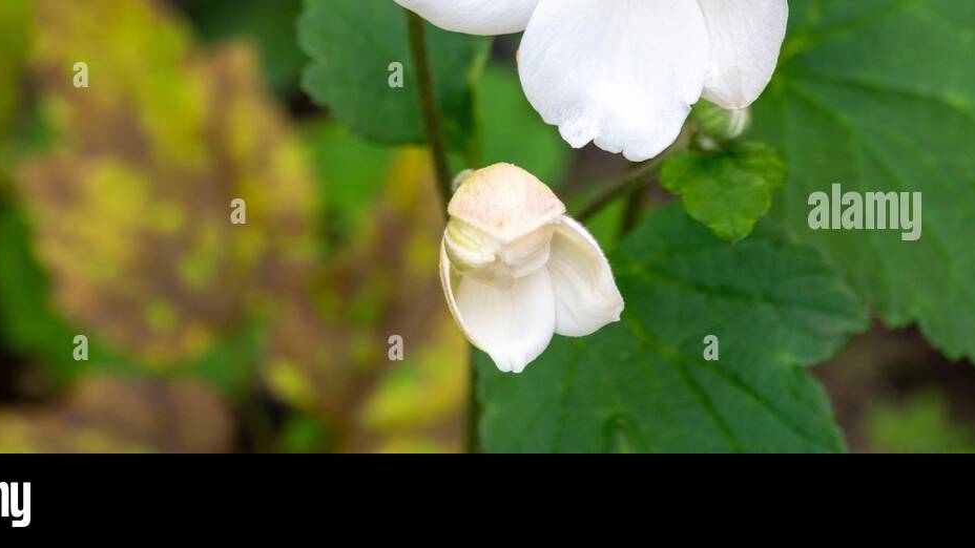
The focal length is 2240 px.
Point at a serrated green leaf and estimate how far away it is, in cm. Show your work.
Pixel: (673, 351)
Opposite edges: (480, 419), (854, 301)
Size in the image = √((854 - 480)² + (419 - 301)²) = 392 px
Real size ≈ 5.9 cm
Depth = focal length × real size / size in the image = 2240 × 5.9 / 392 = 33.7 cm
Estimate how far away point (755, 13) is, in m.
0.308
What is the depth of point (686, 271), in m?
0.342
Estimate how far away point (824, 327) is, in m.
0.330
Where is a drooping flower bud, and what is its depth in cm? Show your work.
Pixel: (522, 267)
Opposite edges: (471, 174), (558, 333)
Size in the image = √((558 - 471)² + (333 - 174)²) = 181 px
Real size ≈ 2.4 cm
Depth = focal length × real size / size in the image = 2240 × 2.4 / 181 = 29.7 cm
